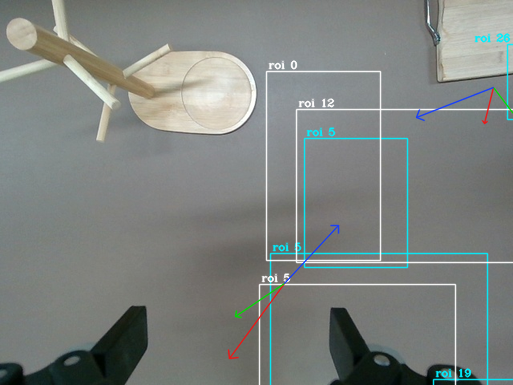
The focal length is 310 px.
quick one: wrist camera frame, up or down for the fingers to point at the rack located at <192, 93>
up

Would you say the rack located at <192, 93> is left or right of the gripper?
left

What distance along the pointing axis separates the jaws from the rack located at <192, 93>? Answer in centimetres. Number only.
38.2

